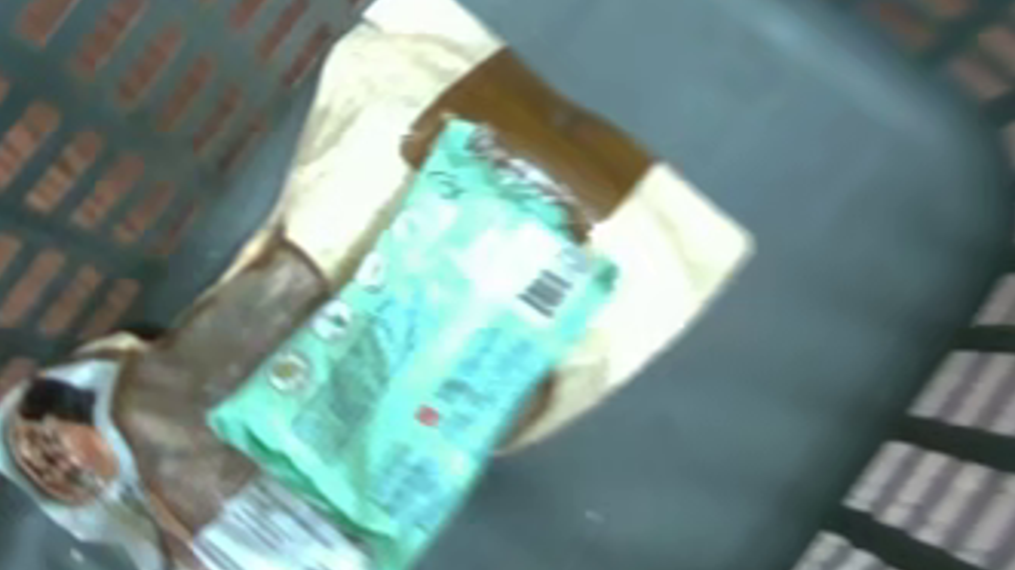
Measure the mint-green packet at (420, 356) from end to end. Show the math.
Physical size ≈ 12.4 cm
Edge pixels: (305, 499), (554, 193)
Size in the image = √((554 - 305)² + (499 - 193)²) = 395 px
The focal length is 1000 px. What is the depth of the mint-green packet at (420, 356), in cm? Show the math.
Distance from the camera = focal length × physical size / size in the image = 1000 × 12.4 / 395 = 31.4 cm
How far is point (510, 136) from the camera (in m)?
0.33
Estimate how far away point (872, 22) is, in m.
0.34
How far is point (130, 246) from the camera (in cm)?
31.9
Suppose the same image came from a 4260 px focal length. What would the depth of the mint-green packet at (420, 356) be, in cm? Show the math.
Distance from the camera = focal length × physical size / size in the image = 4260 × 12.4 / 395 = 133.7 cm
